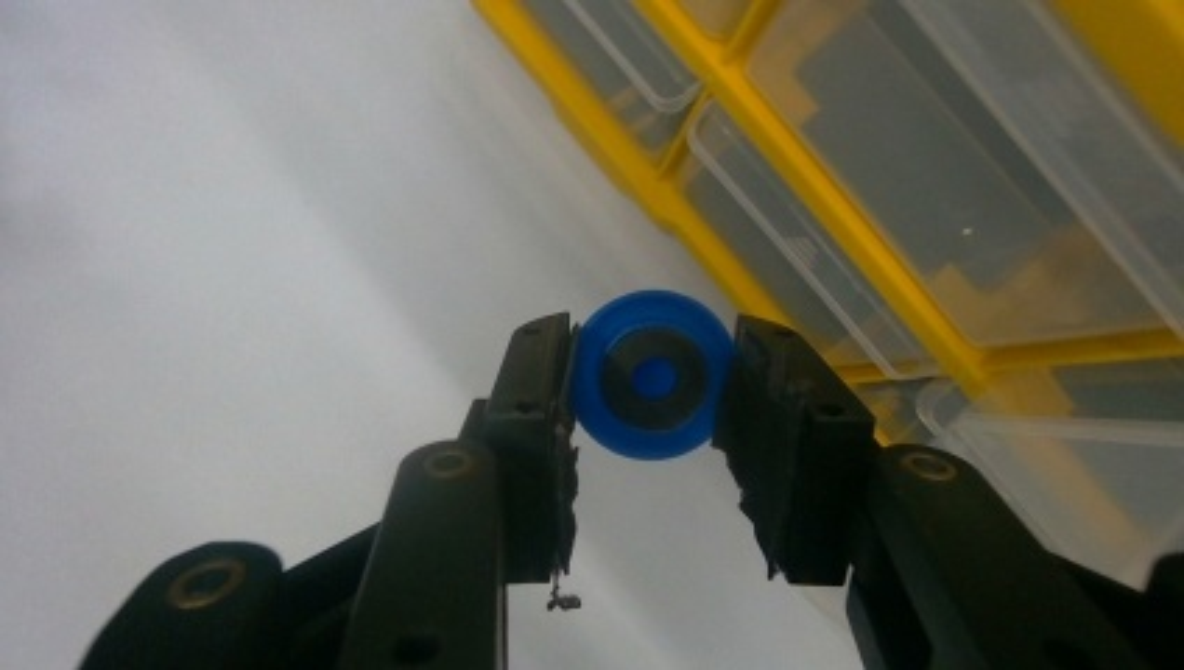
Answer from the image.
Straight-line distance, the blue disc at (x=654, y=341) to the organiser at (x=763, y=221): 139 mm.
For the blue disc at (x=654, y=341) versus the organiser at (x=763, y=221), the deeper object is the organiser.
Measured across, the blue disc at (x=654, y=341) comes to 22 mm.
